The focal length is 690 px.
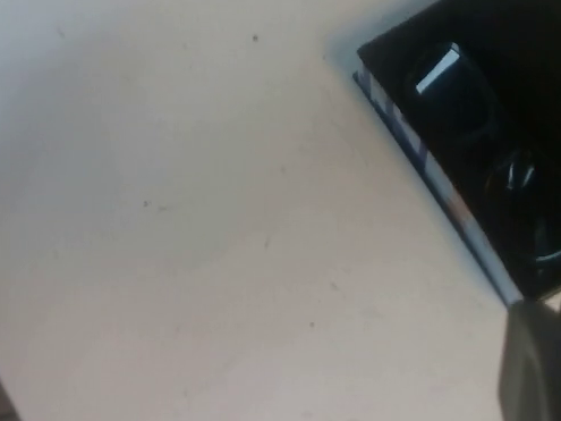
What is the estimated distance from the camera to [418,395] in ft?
1.18

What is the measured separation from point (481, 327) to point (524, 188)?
3.03 inches

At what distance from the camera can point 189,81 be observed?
44.0 cm

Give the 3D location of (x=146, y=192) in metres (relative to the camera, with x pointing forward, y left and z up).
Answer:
(0.421, 0.081, 0.011)

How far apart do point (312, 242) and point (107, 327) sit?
0.13 m

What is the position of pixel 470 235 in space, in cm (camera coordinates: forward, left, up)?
(36.8, -10.2, -1.3)

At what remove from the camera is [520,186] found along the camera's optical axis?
0.35 meters

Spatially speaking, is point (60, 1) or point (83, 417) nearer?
point (83, 417)

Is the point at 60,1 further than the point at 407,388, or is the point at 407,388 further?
the point at 60,1

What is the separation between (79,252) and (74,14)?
0.17 meters

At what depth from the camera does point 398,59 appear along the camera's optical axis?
1.257 feet

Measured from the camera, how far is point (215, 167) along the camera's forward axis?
42.0cm

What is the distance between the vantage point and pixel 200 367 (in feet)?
1.25

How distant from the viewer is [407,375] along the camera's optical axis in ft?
1.19

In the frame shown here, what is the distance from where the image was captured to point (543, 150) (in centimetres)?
35.2

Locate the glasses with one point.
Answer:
(504,168)

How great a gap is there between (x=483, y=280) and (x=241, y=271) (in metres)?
0.14
